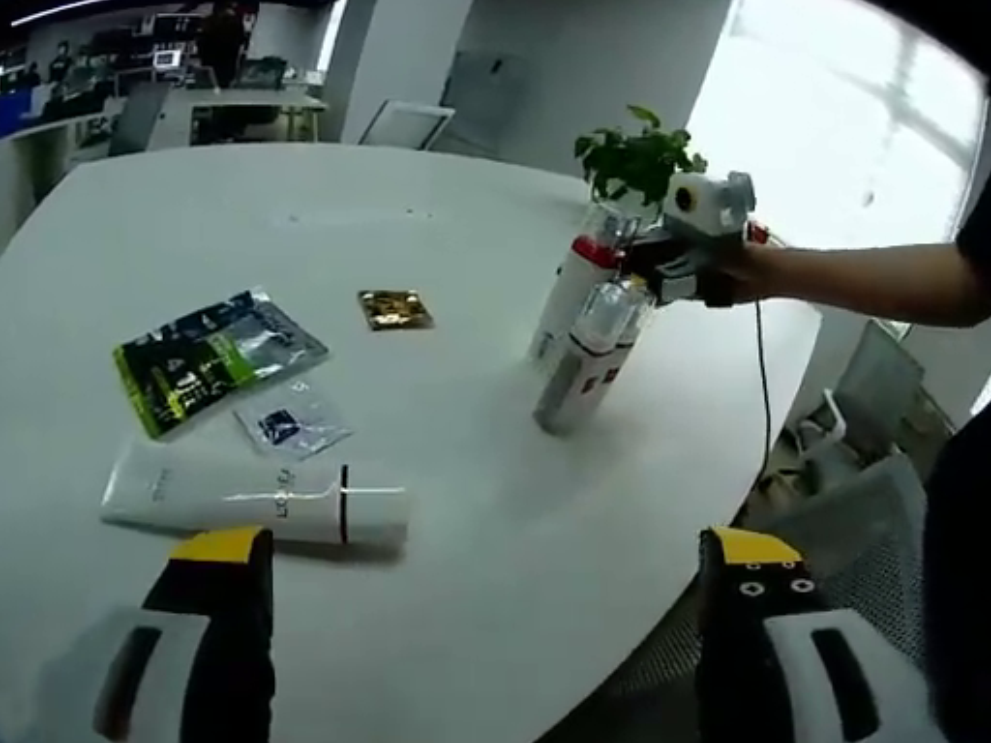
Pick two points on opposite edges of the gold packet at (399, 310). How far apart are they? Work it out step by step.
Actual span ≈ 6.3 cm
Opposite edges: (364, 310), (426, 310)
Span in pixels = 426 − 364 = 62 px
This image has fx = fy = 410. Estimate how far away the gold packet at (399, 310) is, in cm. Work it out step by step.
Distance from the camera = focal length × actual span ÷ span in pixels = 410 × 6.3 ÷ 62 = 41.7 cm
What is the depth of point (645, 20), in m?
1.998
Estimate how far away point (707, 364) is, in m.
0.519
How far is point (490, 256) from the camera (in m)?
0.583
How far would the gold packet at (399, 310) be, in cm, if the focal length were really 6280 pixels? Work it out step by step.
Distance from the camera = focal length × actual span ÷ span in pixels = 6280 × 6.3 ÷ 62 = 638.1 cm
